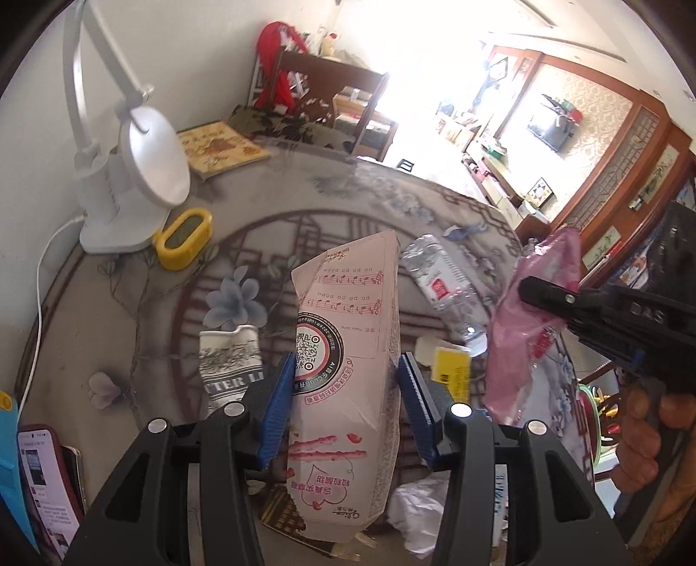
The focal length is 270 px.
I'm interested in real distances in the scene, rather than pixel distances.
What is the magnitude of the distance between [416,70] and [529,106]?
228.3cm

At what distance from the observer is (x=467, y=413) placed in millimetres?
72

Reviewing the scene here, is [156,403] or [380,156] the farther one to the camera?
[380,156]

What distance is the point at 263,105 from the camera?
2.587 ft

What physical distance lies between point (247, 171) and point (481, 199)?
3.058m

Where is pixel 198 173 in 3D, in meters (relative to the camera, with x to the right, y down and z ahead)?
(-0.257, -0.204, 0.372)

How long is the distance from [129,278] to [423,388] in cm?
32.3

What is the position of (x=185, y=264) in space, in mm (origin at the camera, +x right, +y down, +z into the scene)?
(-188, -33, 266)

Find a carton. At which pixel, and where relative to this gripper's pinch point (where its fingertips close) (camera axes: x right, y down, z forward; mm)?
[348, 348], offset (0, -10, -14)

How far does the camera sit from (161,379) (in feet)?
0.637

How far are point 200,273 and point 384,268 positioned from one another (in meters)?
0.232

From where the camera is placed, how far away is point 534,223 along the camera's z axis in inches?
84.99

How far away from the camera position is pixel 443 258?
32.4cm

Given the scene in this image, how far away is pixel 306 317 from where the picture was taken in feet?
0.418

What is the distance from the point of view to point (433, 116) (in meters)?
3.942

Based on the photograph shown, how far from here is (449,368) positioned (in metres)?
0.244

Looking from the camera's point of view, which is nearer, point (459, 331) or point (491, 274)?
point (459, 331)

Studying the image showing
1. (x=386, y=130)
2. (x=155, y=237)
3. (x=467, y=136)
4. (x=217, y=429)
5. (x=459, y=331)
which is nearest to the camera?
(x=217, y=429)
